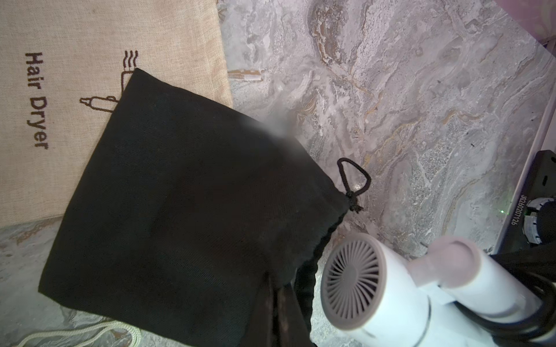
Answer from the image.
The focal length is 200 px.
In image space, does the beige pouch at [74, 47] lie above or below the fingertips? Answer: Above.
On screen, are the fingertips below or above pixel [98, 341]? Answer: Above.
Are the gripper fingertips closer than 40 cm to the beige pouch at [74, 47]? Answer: Yes.
